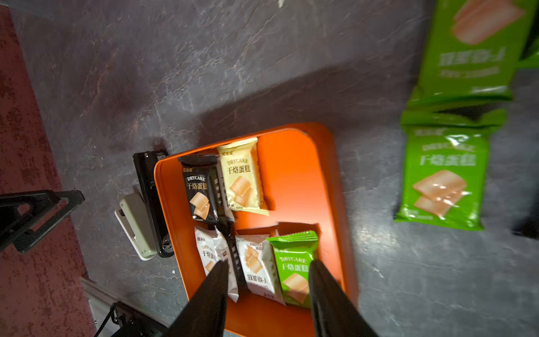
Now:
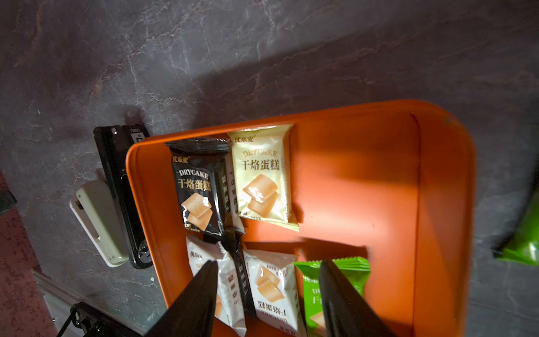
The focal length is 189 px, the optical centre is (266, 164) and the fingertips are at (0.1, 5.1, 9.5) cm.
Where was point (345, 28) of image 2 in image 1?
[281, 79]
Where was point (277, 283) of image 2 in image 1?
[257, 255]
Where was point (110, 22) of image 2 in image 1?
[144, 84]
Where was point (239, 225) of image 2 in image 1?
[230, 216]
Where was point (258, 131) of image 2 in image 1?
[236, 147]
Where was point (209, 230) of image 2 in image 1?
[208, 218]
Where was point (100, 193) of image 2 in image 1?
[136, 202]
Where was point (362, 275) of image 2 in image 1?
[312, 243]
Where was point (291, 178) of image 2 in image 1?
[260, 177]
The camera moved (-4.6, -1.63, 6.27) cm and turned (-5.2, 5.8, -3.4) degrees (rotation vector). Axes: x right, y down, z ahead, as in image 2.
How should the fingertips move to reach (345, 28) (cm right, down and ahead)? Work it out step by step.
In image 1: (281, 79)
Lens distortion: small
With the camera's turn undone = (281, 79) rotated by (5.2, -5.8, 3.4) degrees = (268, 58)
Parallax in x = 268 − 345 = -77 px
Pixels from centre = 268 − 266 = 2 px
Depth = (focal length × move right − pixels from centre × move ahead) / parallax = (189 × (-4.6) − 2 × 6.27) / (-77) = (-869.4 − 12.54) / (-77) = -881.94 / (-77) = 11.5 cm
Right of the camera ≈ 4.8 cm
Down from the camera ≈ -7.7 cm
Offset = (right, down, depth) − fingertips = (4.8, -7.7, 11.5) − (0.1, 5.1, 9.5) = (4.7, -12.8, 2.0) cm
Between the fingers? no
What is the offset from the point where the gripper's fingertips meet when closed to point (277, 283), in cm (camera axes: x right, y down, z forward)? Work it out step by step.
In image 1: (257, 255)
Lens distortion: small
With the camera's turn undone = (257, 255) rotated by (5.2, -5.8, 3.4) degrees = (234, 234)
Parallax in y = 234 − 283 = -49 px
Pixels from centre = 234 − 164 = 70 px
Depth = (focal length × move down − pixels from centre × move ahead) / parallax = (189 × (-1.63) − 70 × 6.27) / (-49) = (-308.07 − 438.9) / (-49) = -746.97 / (-49) = 15.2 cm
Right of the camera ≈ 0.9 cm
Down from the camera ≈ 8.9 cm
Offset = (right, down, depth) − fingertips = (0.9, 8.9, 15.2) − (0.1, 5.1, 9.5) = (0.8, 3.8, 5.7) cm
Between the fingers? no
